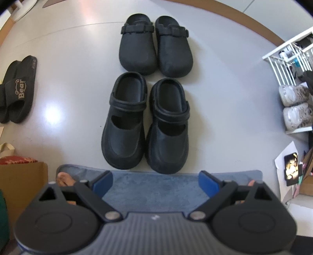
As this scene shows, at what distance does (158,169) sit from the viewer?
0.350 m

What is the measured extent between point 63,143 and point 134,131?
23.6cm

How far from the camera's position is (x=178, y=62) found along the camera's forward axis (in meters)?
0.381

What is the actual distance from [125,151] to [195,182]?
0.239 metres

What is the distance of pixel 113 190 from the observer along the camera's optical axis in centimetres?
38.5

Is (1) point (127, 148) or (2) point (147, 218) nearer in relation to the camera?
(2) point (147, 218)

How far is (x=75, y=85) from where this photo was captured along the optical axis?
0.394 m

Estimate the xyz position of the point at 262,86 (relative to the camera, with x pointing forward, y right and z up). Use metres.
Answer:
(0.503, 0.494, 0.234)

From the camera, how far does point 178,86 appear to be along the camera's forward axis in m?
0.383

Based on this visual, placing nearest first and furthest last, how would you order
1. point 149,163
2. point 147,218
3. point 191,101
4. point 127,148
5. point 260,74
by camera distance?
point 147,218
point 127,148
point 149,163
point 191,101
point 260,74

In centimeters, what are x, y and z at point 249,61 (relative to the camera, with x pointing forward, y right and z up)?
(50.7, 44.4, 36.3)

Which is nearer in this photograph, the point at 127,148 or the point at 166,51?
the point at 127,148

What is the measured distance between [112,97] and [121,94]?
2.52 inches

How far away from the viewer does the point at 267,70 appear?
0.526 meters

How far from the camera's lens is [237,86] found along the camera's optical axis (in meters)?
0.478

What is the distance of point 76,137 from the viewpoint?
38.3cm

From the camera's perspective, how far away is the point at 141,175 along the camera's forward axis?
400 millimetres

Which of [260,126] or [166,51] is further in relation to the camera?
[260,126]

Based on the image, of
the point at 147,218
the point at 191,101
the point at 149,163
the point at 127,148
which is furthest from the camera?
the point at 191,101

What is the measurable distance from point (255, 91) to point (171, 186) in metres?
0.521

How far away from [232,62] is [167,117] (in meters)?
0.441

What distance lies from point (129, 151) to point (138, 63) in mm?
243

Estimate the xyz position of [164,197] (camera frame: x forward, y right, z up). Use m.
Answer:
(0.402, 0.027, -0.177)
